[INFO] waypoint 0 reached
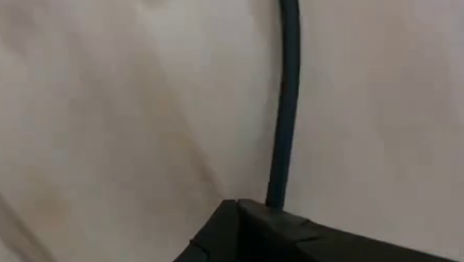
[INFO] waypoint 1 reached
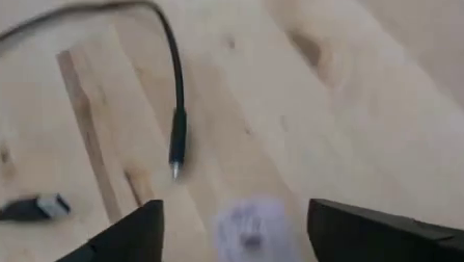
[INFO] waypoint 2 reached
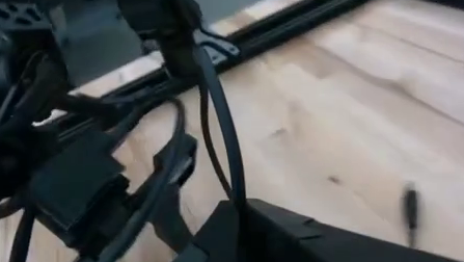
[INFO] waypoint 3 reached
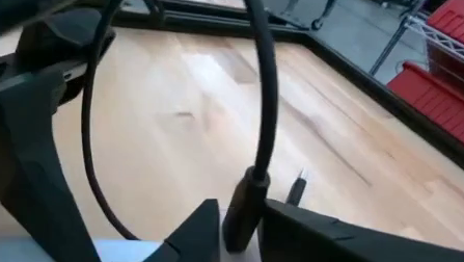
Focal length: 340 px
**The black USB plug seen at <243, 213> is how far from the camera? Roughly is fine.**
0.10 m

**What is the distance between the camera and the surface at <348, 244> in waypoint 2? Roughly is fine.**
0.06 m

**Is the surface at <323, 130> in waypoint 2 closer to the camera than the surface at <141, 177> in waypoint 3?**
no

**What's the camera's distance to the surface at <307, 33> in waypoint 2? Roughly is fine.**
0.56 m

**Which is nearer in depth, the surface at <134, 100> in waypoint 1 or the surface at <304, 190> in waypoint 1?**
the surface at <304, 190> in waypoint 1

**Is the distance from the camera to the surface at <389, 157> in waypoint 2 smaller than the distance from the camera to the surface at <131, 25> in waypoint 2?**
yes

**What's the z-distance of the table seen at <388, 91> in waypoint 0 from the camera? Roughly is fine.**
0.12 m

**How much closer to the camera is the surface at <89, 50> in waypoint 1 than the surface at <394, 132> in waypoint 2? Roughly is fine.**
0.15 m

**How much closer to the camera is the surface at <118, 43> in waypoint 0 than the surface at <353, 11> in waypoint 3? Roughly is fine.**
4.40 m

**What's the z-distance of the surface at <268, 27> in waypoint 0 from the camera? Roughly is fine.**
0.11 m

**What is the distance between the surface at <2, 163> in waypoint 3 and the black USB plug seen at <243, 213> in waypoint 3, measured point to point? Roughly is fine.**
0.09 m

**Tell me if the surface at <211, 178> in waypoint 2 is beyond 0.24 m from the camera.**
yes

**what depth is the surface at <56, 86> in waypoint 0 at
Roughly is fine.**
0.10 m

